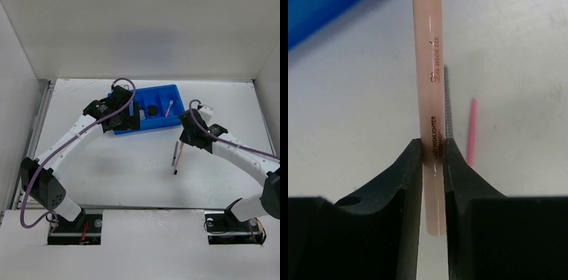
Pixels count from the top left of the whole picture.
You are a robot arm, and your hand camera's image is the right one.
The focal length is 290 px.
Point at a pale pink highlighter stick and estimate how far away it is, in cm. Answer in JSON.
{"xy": [431, 61], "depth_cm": 13.2}
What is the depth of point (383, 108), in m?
0.280
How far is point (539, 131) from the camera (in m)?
0.249
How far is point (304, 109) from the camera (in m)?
0.302
